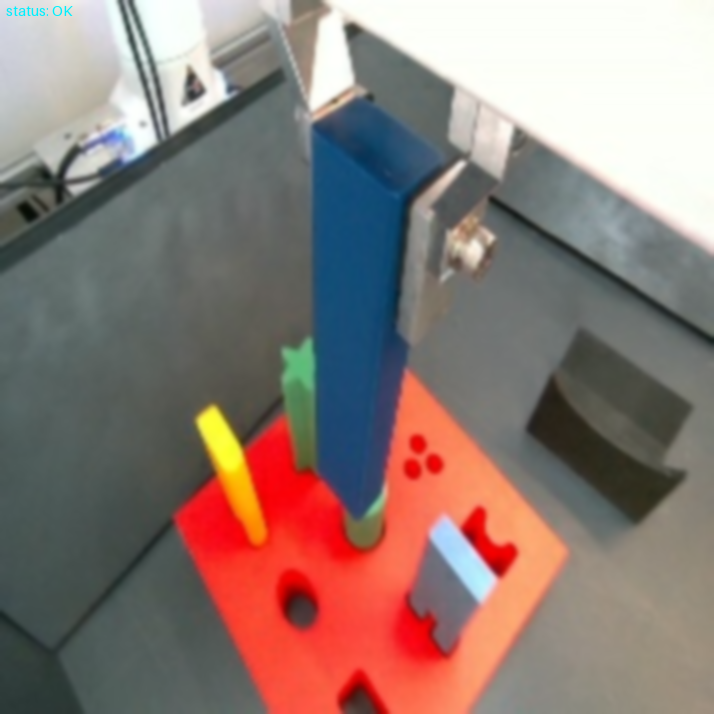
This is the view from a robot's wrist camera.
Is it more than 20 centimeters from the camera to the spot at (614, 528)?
Yes
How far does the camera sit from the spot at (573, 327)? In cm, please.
I'd estimate 52.3 centimeters.
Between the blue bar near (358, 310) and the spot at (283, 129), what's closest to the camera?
The blue bar near (358, 310) is closer.
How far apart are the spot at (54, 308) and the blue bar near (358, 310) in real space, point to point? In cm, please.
They're about 32.2 centimeters apart.
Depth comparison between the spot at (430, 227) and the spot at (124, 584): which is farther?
My answer is the spot at (124, 584).
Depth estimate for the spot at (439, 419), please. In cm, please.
40.6 centimeters, roughly.
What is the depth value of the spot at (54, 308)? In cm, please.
It's 35.4 centimeters away.
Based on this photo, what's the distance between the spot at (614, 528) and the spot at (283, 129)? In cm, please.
44.8 centimeters or so.
